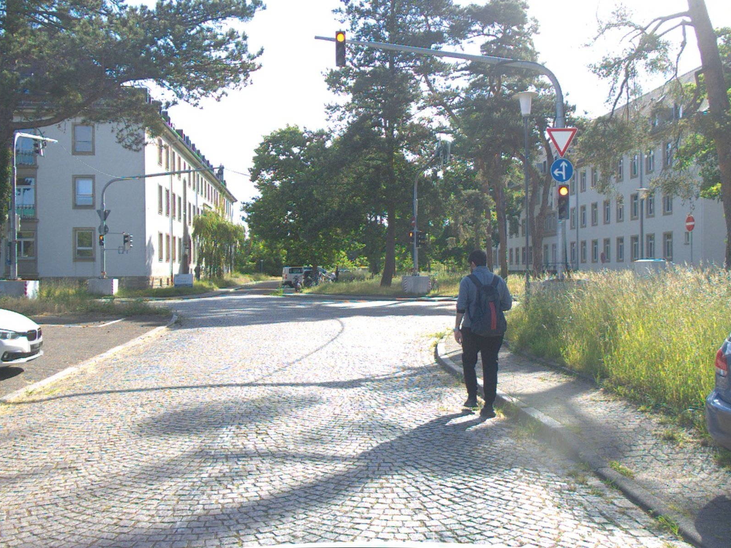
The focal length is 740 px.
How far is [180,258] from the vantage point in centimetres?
6544

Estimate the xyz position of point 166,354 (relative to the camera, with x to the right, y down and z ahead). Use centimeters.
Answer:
(-376, 146, 1389)

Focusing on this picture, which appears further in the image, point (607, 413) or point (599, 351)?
point (599, 351)

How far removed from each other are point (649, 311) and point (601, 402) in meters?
1.82

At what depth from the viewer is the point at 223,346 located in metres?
15.1

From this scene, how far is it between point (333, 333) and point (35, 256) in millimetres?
39063

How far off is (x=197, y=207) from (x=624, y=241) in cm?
4182

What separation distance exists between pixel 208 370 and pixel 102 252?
107 feet

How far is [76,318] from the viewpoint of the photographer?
22.1m

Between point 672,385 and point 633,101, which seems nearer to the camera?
point 672,385

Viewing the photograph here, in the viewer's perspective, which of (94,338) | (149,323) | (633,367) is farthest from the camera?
(149,323)

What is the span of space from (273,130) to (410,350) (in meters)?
50.6

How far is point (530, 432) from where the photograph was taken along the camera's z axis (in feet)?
23.6

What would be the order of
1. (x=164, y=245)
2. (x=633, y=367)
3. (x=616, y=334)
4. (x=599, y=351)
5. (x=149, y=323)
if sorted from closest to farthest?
(x=633, y=367)
(x=599, y=351)
(x=616, y=334)
(x=149, y=323)
(x=164, y=245)

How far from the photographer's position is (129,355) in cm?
1451

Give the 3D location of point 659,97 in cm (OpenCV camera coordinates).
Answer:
(862, -493, 2177)

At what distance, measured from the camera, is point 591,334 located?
10818 mm

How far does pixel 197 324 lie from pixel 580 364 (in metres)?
13.8

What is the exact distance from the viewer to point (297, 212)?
57.3 m

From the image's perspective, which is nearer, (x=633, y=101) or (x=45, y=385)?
(x=45, y=385)

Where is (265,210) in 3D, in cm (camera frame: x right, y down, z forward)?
(-819, -494, 6024)

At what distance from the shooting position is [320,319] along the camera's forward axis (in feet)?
75.1

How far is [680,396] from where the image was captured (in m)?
7.51
